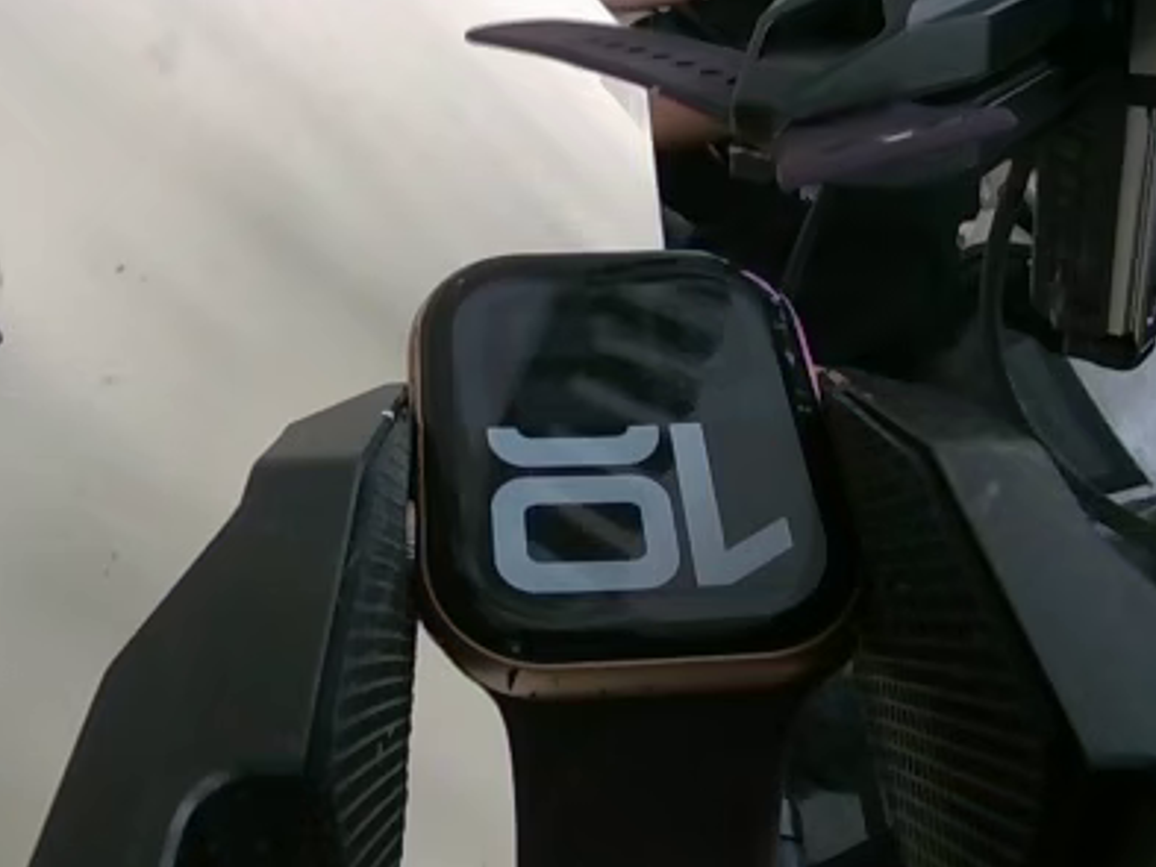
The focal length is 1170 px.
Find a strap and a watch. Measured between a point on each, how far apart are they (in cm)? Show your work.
Strap: at (648, 797), depth ≈ 8.7 cm
Watch: at (636, 556), depth ≈ 8.5 cm
Offset in the image plane ≈ 1.9 cm
Depth offset = 8.7 - 8.5 = 0.2 cm
Straight-line distance = √(offset in the image plane² + depth offset²) = √(1.9² + 0.2²) = 1.9 cm
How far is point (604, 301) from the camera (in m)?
0.10
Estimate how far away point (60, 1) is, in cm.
25.2
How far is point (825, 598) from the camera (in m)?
0.09
